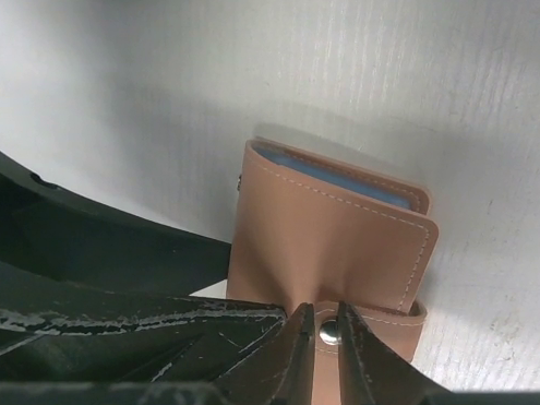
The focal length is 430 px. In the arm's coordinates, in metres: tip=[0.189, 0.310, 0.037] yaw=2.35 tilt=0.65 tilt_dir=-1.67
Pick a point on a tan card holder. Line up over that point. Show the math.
Tan card holder: at (324, 239)
Where the gripper would land: (331, 305)
Offset right in the image ≈ -0.003 m
Offset up in the image ≈ 0.024 m
Image right, in the arm's axes = (cos(yaw), sin(yaw)) = (cos(2.35), sin(2.35)) = (-0.703, 0.711)
Image up, in the arm's axes = (-sin(yaw), cos(yaw)) = (-0.711, -0.703)
Move = offset right · image right + offset up · image up = -0.003 · (-0.703, 0.711) + 0.024 · (-0.711, -0.703) = (-0.015, -0.019) m
Target = tip + move = (0.189, 0.310) + (-0.015, -0.019) = (0.174, 0.291) m
Distance to move = √((-0.015)² + (-0.019)²) = 0.024 m
Already lined up (within 0.02 m)? 0.024 ≥ 0.02, so no
